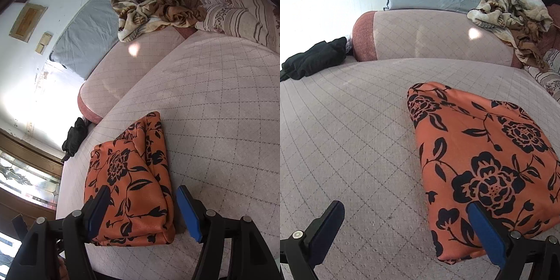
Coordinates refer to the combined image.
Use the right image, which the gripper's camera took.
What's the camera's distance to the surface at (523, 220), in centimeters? ~11 centimeters
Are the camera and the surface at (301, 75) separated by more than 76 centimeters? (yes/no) No
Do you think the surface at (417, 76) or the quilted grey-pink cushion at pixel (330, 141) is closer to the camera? The quilted grey-pink cushion at pixel (330, 141)
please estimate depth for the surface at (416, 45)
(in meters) ~0.49 meters
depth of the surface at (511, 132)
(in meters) ~0.19 meters
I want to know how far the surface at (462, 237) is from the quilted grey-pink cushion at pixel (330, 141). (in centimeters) ~23 centimeters
